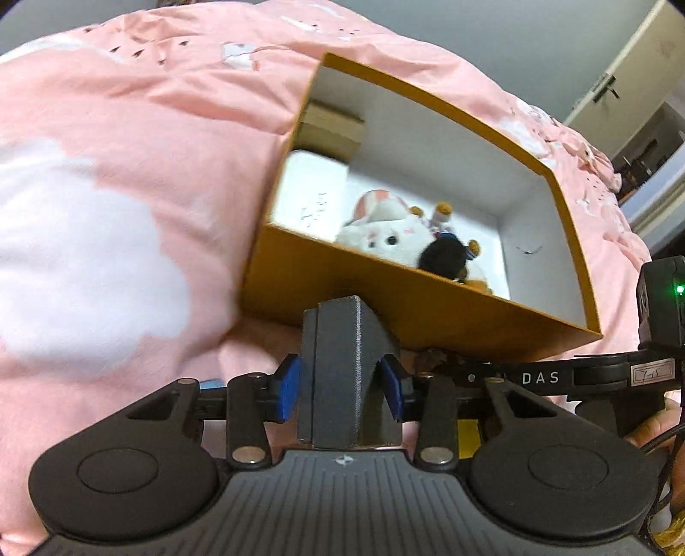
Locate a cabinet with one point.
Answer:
(642, 128)

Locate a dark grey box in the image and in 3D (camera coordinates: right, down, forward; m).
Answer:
(342,368), at (0.000, 0.032, 0.126)

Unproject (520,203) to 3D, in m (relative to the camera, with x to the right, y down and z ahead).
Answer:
(0.208, -0.099, 0.324)

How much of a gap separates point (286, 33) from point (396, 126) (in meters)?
0.250

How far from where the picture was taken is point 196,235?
0.468ft

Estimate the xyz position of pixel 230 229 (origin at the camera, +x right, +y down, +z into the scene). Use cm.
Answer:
(-6.4, -3.3, 17.1)

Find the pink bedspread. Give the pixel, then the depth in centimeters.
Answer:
(107,192), 10.7 centimeters

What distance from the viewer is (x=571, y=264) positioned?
0.246 m

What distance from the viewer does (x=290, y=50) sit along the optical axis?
1.044 ft

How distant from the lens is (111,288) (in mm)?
97

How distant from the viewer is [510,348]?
0.217 meters

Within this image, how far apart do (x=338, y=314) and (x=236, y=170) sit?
0.392 feet

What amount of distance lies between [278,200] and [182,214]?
0.101 m

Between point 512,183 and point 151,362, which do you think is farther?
point 512,183

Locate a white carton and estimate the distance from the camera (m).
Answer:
[310,192], 0.240 m

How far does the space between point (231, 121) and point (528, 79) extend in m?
1.642

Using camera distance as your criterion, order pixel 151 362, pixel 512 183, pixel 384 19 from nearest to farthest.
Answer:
pixel 151 362 → pixel 512 183 → pixel 384 19

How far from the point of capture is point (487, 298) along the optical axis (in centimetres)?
15.6

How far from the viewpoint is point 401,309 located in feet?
0.567

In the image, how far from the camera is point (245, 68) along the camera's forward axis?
25.9 centimetres

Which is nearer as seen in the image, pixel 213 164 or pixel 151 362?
pixel 151 362
